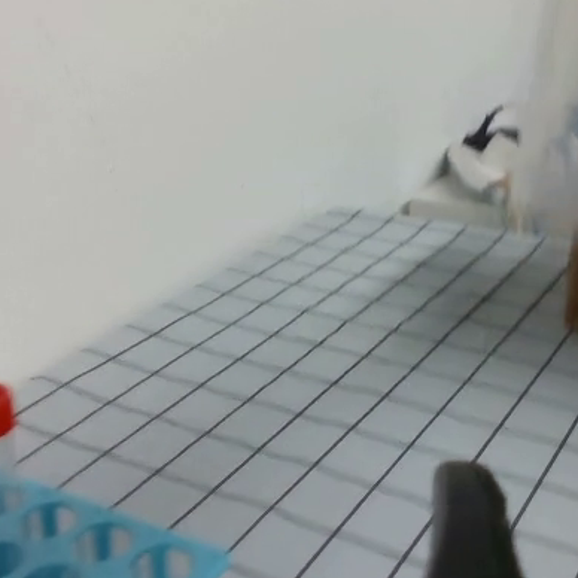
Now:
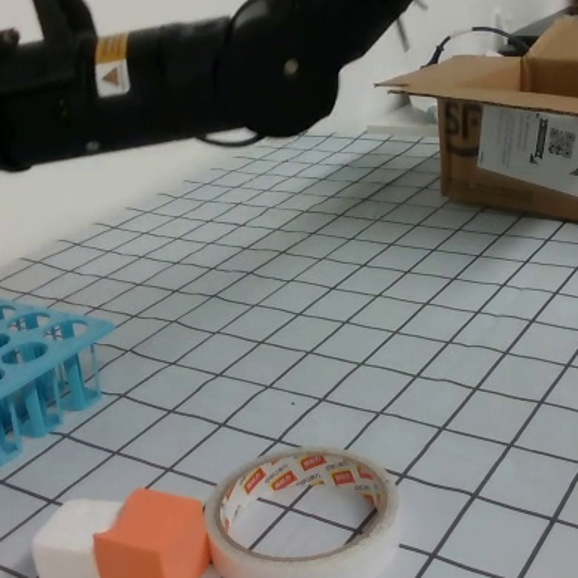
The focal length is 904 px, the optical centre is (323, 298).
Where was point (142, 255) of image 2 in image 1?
[199, 383]
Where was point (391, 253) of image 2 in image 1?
[528, 411]
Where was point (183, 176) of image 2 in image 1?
[227, 262]
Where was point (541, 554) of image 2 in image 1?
out of view
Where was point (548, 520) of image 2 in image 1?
out of view
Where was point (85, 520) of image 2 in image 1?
out of view
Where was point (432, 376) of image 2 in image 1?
out of view
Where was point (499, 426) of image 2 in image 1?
out of view
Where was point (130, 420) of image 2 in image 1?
out of view
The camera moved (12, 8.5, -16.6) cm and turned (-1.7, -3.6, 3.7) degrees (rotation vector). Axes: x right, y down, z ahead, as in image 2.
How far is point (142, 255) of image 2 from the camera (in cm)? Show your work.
Same point in image 1: (199, 383)
Lens distortion: small
Corrected for the turn = (199, 383) rotated by (1.7, 3.6, -3.7) degrees = (261, 361)
Disparity in x = 261 - 142 = 119 px
Pixels from centre = 261 - 323 = -62 px
Depth = (focal length * move right - pixels from centre * move ahead) / disparity = (904 * 12 - (-62) * (-16.6)) / 119 = (10848 - 1029.2) / 119 = 9818.8 / 119 = 82.5 cm
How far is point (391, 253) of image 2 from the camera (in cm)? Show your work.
Same point in image 1: (528, 411)
Lens distortion: small
Corrected for the turn = (528, 411) rotated by (1.7, 3.6, -3.7) degrees = (594, 370)
Disparity in x = 594 - 391 = 203 px
Pixels from centre = 594 - 323 = 271 px
Depth = (focal length * move right - pixels from centre * move ahead) / disparity = (904 * 12 - 271 * (-16.6)) / 203 = (10848 - (-4498.6)) / 203 = 15346.6 / 203 = 75.6 cm
